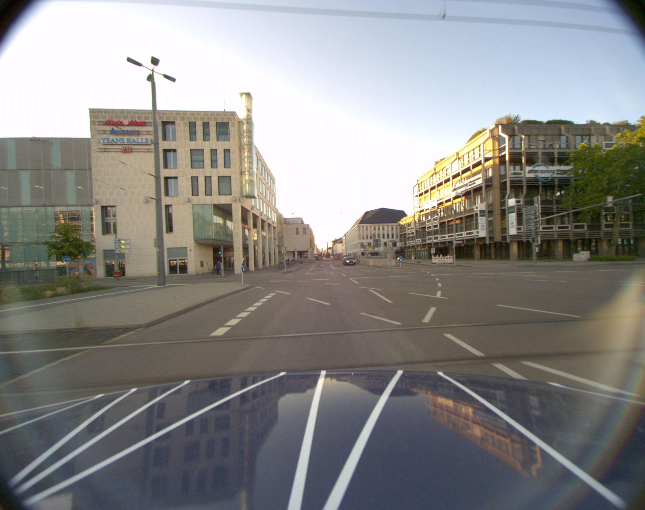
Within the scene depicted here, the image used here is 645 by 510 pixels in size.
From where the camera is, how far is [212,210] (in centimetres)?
2925

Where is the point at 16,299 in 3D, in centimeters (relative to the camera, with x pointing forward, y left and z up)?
(1062, 1441, -196)

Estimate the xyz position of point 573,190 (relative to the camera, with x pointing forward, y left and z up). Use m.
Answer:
(30.62, -33.73, 9.08)

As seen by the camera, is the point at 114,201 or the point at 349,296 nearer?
the point at 349,296

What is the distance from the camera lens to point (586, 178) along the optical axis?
27.2 metres

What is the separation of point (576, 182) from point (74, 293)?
49741 mm

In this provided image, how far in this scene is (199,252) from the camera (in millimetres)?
30471

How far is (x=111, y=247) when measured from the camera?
28172 mm

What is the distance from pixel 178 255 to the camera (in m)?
28.9

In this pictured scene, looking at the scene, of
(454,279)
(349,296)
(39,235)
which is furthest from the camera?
(39,235)

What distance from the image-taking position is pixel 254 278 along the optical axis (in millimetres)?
22202

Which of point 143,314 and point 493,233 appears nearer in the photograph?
point 143,314

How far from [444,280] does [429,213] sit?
44.7 m

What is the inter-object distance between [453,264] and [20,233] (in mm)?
54974

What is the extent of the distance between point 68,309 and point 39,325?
198cm

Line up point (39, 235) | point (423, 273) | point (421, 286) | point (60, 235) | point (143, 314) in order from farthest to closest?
point (39, 235)
point (60, 235)
point (423, 273)
point (421, 286)
point (143, 314)

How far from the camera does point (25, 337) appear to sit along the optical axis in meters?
4.96

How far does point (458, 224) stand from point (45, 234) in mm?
63572

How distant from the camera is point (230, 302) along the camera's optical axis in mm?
8805

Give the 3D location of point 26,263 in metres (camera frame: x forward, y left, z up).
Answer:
(27.63, 36.34, -0.76)

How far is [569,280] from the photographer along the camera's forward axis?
462 inches

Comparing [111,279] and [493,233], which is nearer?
[111,279]

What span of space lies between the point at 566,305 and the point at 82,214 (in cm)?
4336
